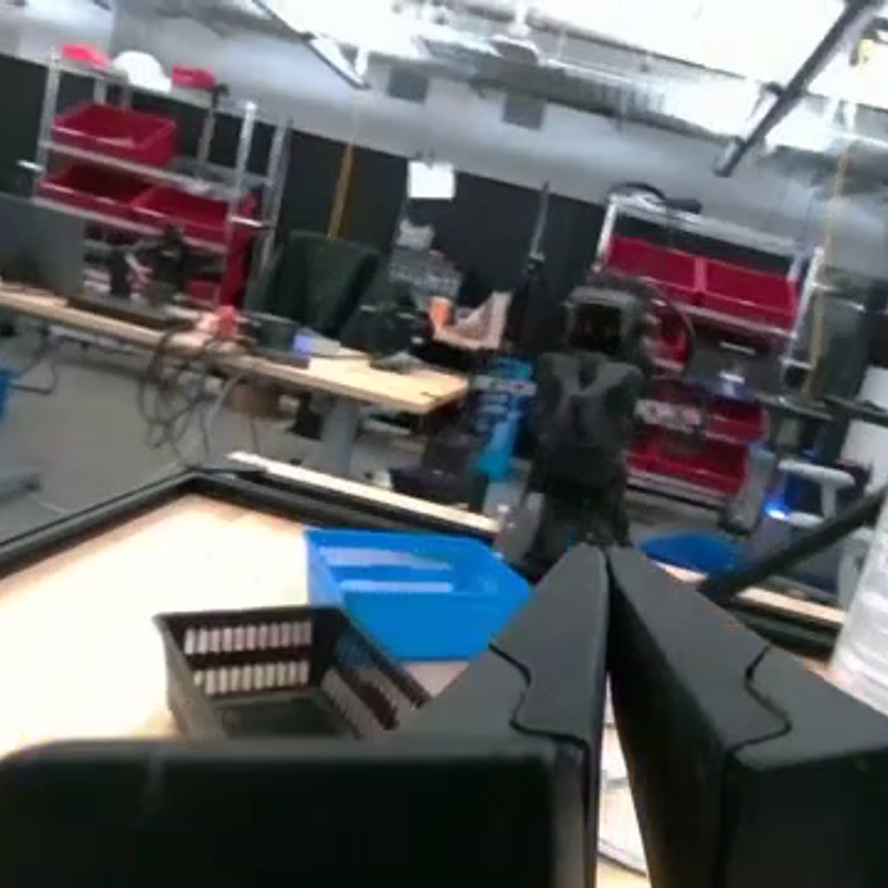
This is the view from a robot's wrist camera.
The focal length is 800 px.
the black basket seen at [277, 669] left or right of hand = left
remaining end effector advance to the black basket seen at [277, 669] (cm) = 30
